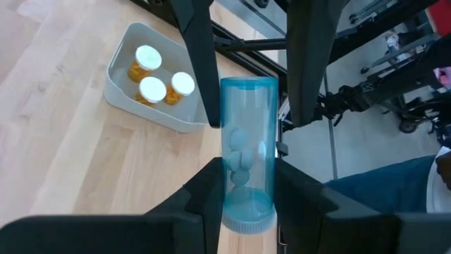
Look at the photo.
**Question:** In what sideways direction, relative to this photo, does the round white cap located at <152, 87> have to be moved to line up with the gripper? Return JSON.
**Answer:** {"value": "right"}

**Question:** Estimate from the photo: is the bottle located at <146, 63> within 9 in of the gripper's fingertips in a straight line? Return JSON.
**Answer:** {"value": false}

